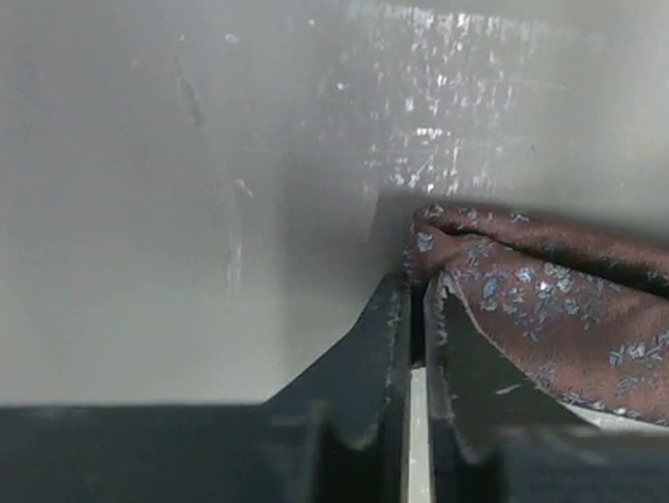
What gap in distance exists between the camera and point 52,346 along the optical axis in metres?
0.138

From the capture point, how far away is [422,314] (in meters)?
0.120

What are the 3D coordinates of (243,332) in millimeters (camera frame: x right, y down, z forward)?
(-19, 17, 147)

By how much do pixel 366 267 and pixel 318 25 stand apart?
52 mm

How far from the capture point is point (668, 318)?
0.500 feet

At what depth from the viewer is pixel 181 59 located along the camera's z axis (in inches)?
4.80

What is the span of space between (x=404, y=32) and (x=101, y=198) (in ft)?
0.213

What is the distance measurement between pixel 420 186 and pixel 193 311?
5.3 cm

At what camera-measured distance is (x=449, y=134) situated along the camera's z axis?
140mm

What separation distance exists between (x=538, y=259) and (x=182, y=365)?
0.081 meters

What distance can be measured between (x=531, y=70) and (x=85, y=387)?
11.2 cm

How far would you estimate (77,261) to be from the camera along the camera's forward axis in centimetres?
13.2

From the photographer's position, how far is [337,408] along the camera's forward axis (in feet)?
0.262

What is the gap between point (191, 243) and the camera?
0.136m

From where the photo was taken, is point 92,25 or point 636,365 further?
point 636,365

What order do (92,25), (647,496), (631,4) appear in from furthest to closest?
(631,4), (92,25), (647,496)

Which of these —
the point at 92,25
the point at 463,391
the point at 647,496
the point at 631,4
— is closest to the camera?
the point at 647,496

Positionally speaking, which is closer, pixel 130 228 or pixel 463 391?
pixel 463 391

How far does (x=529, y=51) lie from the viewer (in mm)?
136

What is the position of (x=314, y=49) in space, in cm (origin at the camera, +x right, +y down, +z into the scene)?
(-0.4, -3.8, 12.6)

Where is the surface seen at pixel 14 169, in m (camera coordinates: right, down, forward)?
(-0.055, -0.015, 0.123)
